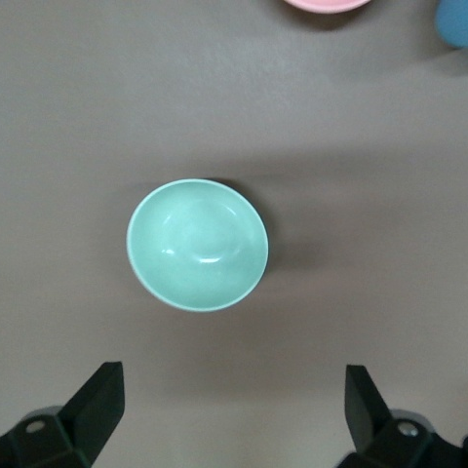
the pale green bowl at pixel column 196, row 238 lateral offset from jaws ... Left: 2.3 in.
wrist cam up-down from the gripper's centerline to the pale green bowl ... Up: 1.1 in.
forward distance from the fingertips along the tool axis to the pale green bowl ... 9.6 in.
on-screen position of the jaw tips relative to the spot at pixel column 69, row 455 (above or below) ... Above.
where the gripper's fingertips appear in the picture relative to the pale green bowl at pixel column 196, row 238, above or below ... Below.
